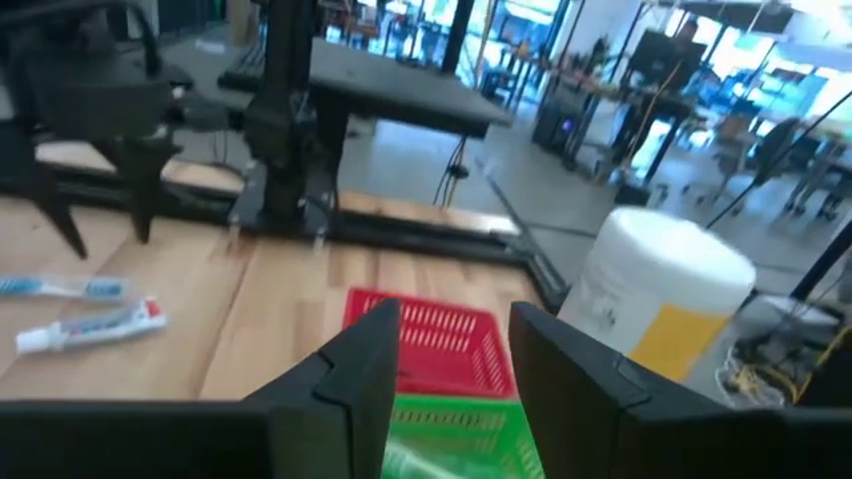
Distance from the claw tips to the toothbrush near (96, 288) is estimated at 43 centimeters.
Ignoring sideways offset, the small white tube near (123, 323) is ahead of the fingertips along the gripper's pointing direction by 23 centimeters.
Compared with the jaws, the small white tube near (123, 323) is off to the left.
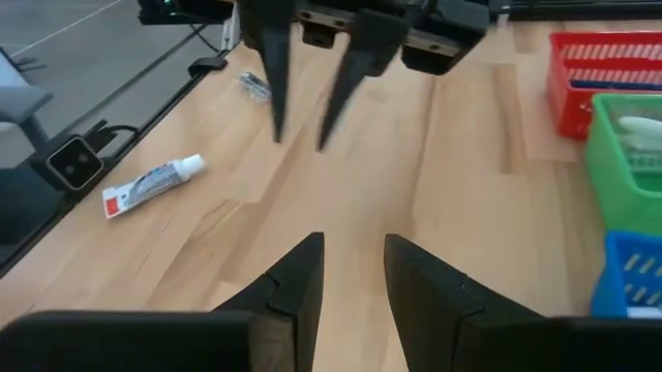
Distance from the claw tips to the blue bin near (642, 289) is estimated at 20 centimeters.
